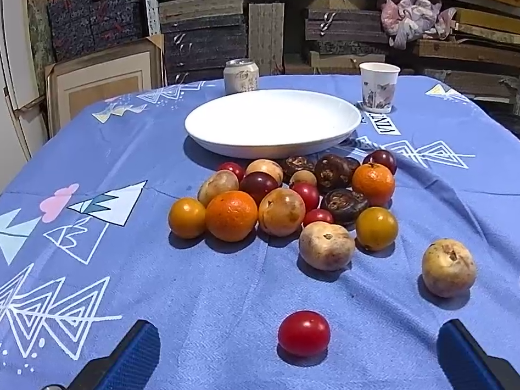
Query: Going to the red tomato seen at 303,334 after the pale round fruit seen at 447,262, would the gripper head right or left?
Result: Left
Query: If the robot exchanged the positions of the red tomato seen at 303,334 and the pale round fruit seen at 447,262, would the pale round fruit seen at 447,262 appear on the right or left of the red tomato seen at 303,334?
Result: Left
